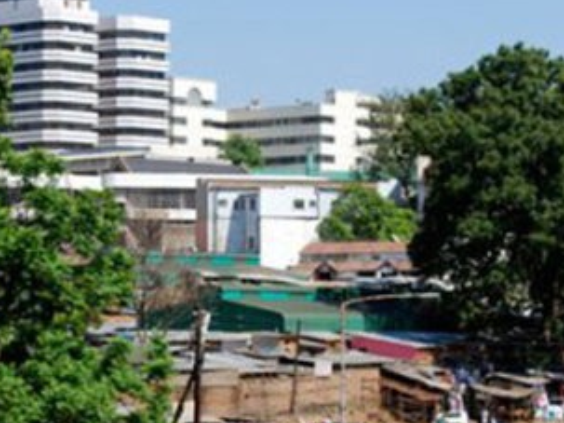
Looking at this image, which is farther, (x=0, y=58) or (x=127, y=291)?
(x=0, y=58)

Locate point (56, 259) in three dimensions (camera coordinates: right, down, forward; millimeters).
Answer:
(-3491, 749, 30498)

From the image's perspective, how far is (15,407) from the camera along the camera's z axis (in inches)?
1154

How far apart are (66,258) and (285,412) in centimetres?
4246

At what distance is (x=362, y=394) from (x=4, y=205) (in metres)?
47.5

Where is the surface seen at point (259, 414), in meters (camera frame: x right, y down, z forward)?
(-0.82, 7.49, 72.78)

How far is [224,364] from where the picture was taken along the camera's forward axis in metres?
73.4

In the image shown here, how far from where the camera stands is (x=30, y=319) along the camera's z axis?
30879 mm

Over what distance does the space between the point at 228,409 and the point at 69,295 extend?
41.3 meters

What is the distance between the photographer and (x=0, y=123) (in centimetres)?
5350

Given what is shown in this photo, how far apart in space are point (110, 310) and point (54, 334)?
6.85ft

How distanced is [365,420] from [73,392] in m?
49.3

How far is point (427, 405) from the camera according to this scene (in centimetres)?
7967

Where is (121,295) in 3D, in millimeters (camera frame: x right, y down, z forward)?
(-2553, 1336, 31424)

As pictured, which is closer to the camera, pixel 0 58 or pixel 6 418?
pixel 6 418

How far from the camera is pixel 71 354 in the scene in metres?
30.7

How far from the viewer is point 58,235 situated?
30.8 metres

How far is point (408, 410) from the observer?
79.8m

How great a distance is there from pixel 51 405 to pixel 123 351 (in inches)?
84.2

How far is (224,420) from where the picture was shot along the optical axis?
2752 inches
